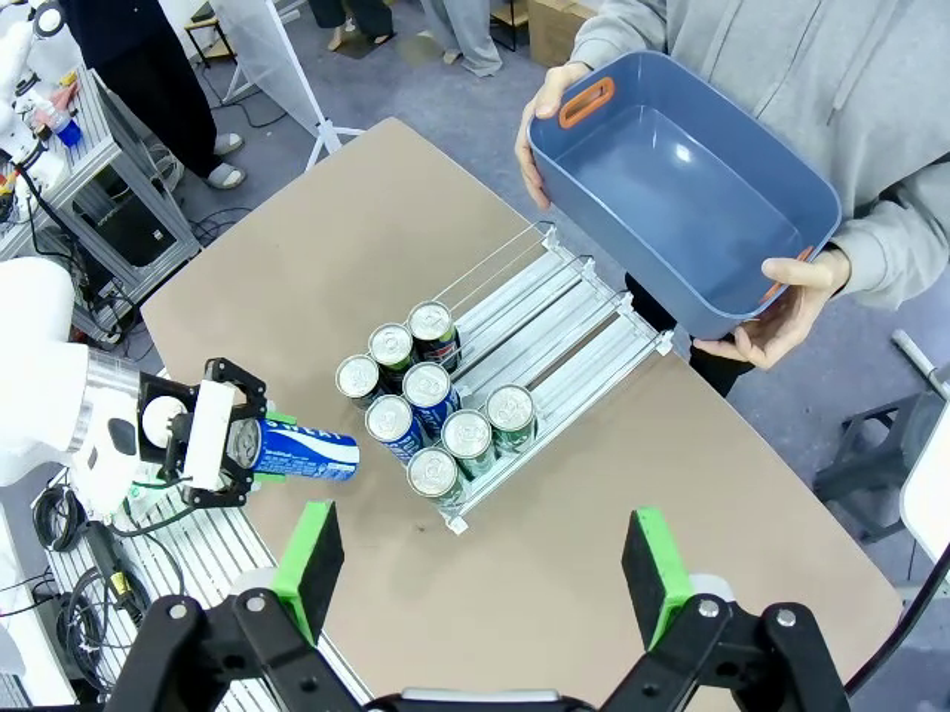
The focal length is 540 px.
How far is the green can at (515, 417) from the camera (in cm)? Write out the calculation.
Real size ≈ 4.6 cm
Edges: (491, 424), (534, 413)
Apparent size = √((534 − 491)² + (424 − 413)²) = 44 px
Distance = focal length × real size ÷ apparent size = 540 × 4.6 ÷ 44 = 56.5 cm
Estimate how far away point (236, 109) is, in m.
2.316
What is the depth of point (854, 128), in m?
0.390
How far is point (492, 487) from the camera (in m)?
0.651
